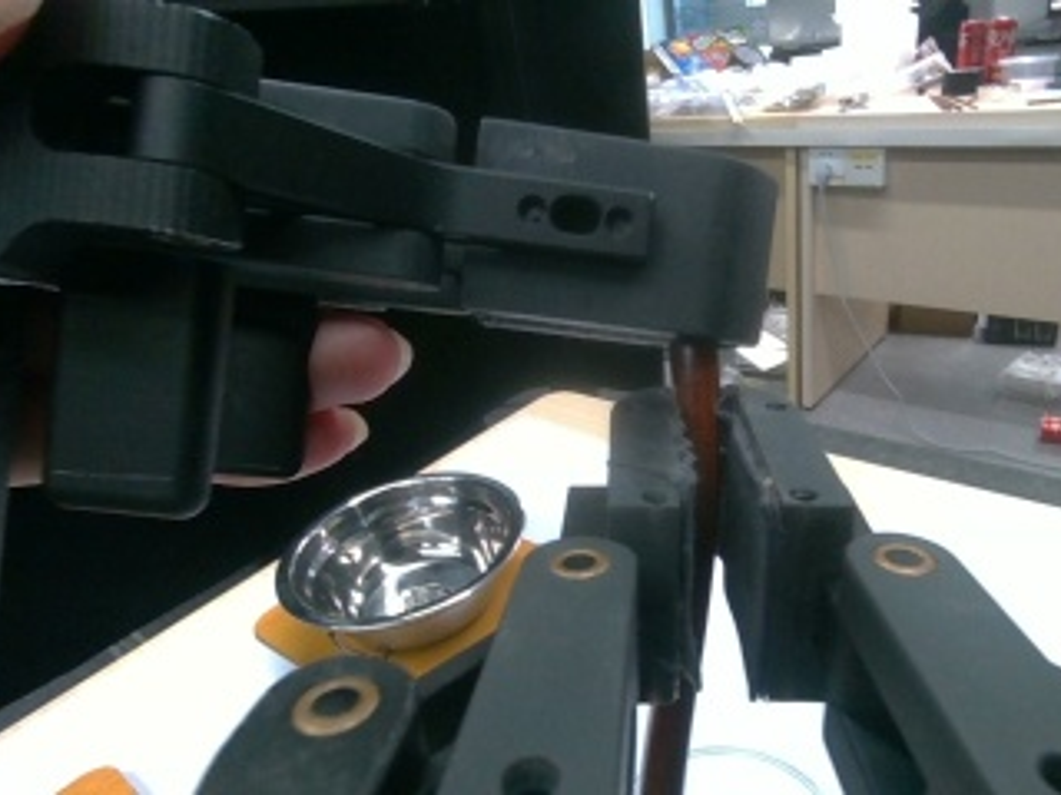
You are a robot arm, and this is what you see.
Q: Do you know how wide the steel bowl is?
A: 13 centimetres
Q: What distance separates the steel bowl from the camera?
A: 44 centimetres
